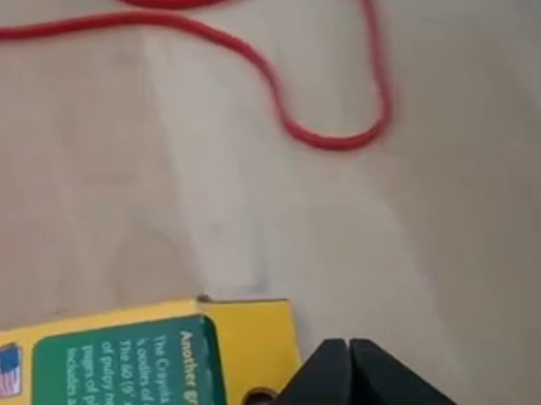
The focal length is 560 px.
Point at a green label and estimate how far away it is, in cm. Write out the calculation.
Position in the image: (127, 393)
Endpoints: (31, 396), (224, 396)
Apparent span = 224 - 31 = 193 px
Real span ≈ 3.6 cm
Distance = focal length * real span / apparent span = 560 * 3.6 / 193 = 10.4 cm
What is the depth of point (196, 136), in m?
0.14
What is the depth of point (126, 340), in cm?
10.9
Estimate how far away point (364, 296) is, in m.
0.12
